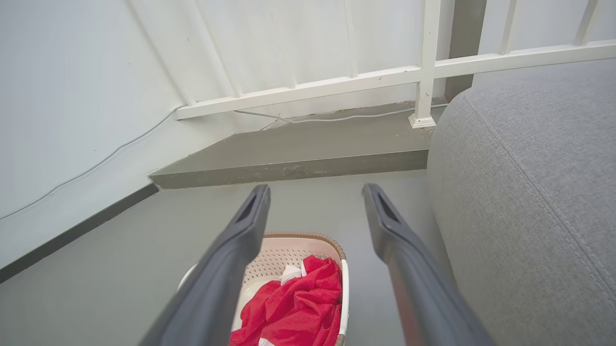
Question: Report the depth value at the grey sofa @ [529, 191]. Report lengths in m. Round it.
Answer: 0.22

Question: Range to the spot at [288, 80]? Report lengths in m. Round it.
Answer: 0.75

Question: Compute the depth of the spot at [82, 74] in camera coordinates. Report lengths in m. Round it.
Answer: 0.66

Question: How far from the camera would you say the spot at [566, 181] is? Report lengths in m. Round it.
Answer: 0.20

